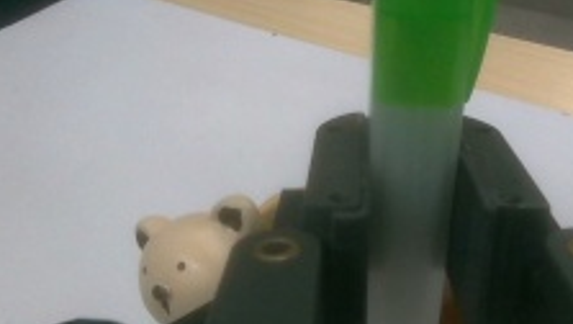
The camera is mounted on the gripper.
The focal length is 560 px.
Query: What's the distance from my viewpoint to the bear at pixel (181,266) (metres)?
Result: 0.093 m.
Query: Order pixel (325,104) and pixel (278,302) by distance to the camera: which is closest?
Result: Pixel (278,302).
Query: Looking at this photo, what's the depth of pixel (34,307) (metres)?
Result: 0.241 m.
